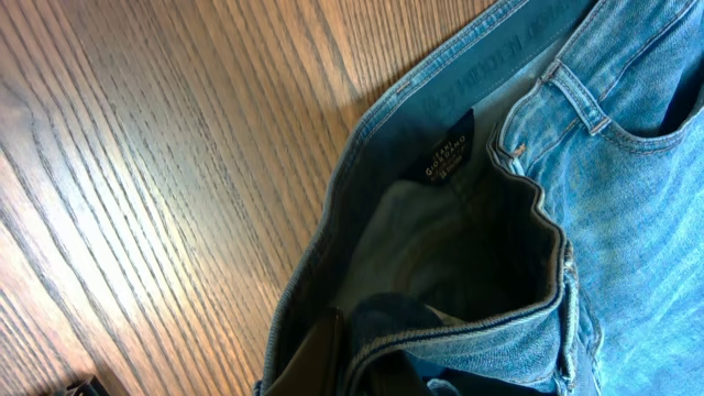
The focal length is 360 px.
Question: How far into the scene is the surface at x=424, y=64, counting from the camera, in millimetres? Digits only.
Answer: 191

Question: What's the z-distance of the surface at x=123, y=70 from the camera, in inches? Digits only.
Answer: 6.7

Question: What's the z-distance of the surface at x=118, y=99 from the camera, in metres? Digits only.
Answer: 0.173

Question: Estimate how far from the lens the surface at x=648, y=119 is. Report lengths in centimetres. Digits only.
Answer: 21.8

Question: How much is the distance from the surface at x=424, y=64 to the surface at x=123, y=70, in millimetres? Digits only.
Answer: 150

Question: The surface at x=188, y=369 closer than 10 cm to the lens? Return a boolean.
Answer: False

